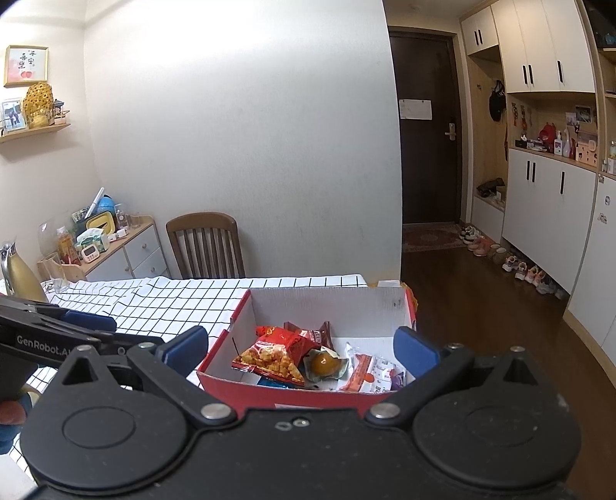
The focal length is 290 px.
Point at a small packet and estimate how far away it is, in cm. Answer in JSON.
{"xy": [277, 353], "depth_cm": 36.3}
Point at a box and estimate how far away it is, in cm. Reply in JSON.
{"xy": [364, 316], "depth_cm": 48.3}
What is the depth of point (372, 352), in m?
0.47
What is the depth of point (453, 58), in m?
2.10
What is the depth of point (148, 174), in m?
1.30
